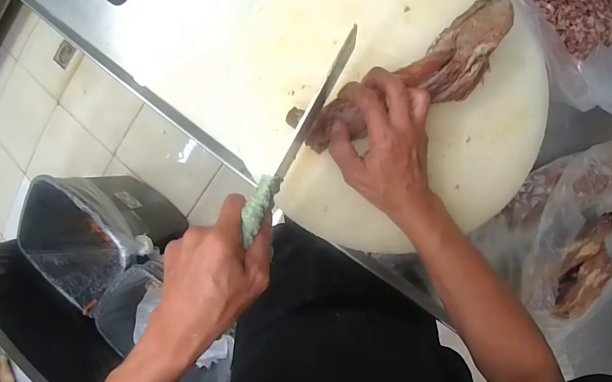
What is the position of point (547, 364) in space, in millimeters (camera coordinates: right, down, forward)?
(227, 165, 285)

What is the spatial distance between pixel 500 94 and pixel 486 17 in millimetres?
92

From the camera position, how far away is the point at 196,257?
0.285 metres

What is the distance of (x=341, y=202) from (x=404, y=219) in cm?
8.3

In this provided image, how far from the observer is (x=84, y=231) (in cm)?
117.4

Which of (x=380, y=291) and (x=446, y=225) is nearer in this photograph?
(x=446, y=225)

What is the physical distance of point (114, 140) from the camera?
133.7 centimetres

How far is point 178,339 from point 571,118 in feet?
1.858

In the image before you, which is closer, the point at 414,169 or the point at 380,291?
the point at 414,169

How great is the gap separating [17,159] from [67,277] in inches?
30.80

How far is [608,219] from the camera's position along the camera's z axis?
0.427 metres

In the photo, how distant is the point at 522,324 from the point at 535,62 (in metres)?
0.281

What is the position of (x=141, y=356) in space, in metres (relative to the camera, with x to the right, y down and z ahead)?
(-0.135, 0.141, 0.283)

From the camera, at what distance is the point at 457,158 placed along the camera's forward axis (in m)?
0.404

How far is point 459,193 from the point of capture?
16.00 inches

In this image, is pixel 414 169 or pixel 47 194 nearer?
pixel 414 169

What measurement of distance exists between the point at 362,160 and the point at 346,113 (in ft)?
0.174

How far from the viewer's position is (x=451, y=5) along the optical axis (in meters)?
0.378

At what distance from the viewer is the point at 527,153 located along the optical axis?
38.5 cm

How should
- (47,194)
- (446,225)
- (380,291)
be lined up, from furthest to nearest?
(47,194), (380,291), (446,225)

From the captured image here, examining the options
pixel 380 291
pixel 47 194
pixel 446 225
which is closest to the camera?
pixel 446 225

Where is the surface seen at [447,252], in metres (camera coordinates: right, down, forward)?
(0.135, 0.060, 0.352)

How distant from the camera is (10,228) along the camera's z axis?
139.4 centimetres
